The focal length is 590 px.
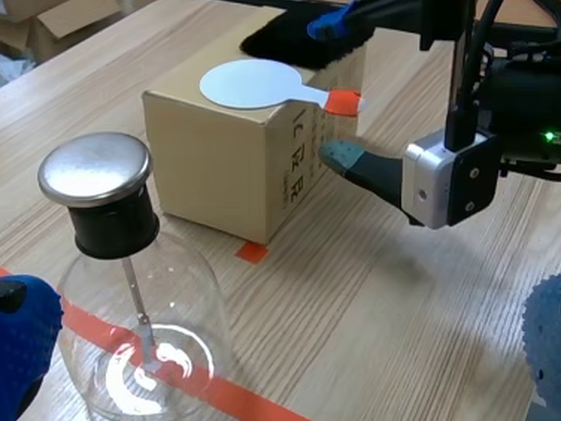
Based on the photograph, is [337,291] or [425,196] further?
[337,291]

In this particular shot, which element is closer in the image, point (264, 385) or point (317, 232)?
point (264, 385)

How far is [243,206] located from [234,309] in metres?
0.076

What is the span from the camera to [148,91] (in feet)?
1.330

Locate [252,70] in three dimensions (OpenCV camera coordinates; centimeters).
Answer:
(-2.0, -9.6, 41.9)

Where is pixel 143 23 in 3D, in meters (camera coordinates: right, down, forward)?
(-0.172, -0.233, 0.753)

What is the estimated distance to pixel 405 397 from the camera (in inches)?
12.92

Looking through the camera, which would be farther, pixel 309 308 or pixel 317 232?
pixel 317 232

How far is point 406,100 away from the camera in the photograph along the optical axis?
590 millimetres

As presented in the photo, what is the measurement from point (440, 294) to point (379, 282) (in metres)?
0.041

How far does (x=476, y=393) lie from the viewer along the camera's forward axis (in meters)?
0.331

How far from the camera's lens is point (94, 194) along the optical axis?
0.235m

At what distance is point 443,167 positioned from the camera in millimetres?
296

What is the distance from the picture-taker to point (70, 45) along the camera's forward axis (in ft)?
7.176

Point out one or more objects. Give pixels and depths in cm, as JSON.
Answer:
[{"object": "flask", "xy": [130, 341], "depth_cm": 28.1}]

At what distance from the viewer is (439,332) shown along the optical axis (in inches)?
14.41

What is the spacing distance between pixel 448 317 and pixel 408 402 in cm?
7.3

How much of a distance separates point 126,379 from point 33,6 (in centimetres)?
215.1
